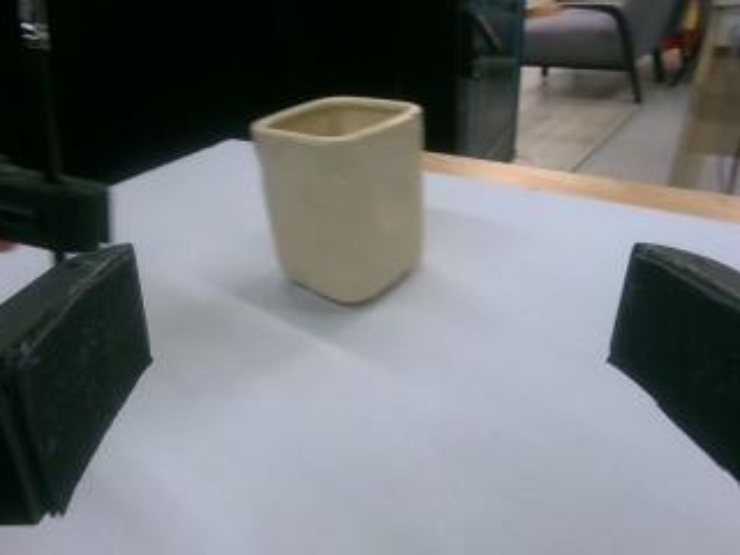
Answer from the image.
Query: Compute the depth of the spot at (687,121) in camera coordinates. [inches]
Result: 54.9 inches
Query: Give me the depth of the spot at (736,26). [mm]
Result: 1233 millimeters
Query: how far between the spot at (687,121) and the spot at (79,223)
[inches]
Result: 63.2 inches
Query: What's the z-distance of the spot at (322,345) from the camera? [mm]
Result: 289 millimeters
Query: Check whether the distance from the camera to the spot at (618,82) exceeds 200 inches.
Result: Nope
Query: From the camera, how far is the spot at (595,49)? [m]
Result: 3.062 meters
